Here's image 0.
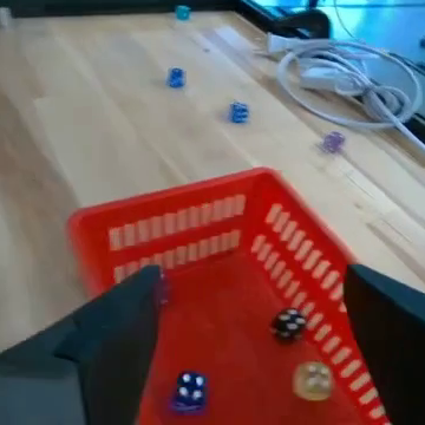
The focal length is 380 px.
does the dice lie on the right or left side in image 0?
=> Right
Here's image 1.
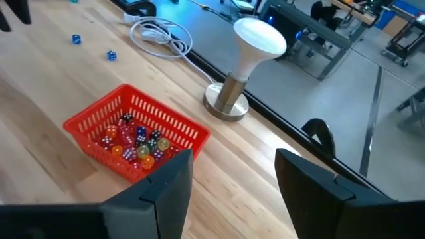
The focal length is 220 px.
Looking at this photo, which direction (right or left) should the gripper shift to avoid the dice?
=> Right
